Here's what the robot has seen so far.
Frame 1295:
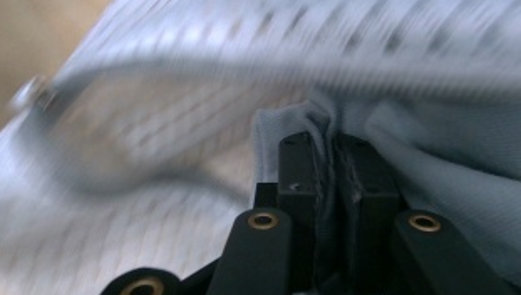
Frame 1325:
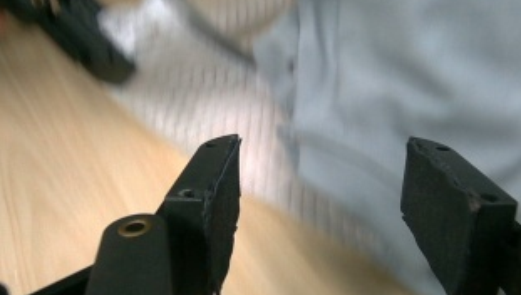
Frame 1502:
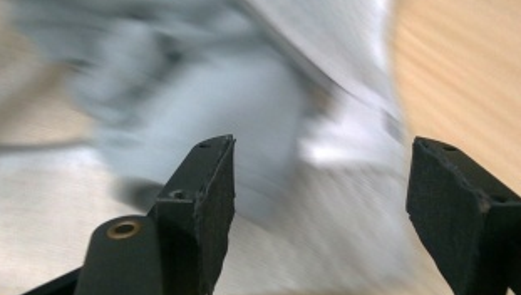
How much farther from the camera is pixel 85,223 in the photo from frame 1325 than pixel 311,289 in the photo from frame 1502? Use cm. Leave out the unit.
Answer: 4.2
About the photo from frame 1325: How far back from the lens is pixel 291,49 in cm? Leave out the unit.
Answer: 20.4
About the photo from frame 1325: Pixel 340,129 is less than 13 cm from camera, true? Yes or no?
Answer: no
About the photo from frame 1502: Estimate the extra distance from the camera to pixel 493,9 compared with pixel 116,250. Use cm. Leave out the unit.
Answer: 16.3
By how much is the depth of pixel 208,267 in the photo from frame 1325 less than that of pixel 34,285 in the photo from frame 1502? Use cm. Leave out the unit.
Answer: 8.3
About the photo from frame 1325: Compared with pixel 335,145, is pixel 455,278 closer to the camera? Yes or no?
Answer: yes
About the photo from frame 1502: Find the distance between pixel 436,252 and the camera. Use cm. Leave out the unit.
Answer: 8.3
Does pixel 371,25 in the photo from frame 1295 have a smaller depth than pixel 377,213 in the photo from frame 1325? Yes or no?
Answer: yes
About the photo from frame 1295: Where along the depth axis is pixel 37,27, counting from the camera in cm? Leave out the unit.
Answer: 18.5
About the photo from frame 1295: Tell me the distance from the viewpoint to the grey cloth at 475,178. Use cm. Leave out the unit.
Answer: 8.8
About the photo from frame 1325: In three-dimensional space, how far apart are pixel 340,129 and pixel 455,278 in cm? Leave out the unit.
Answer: 11.6
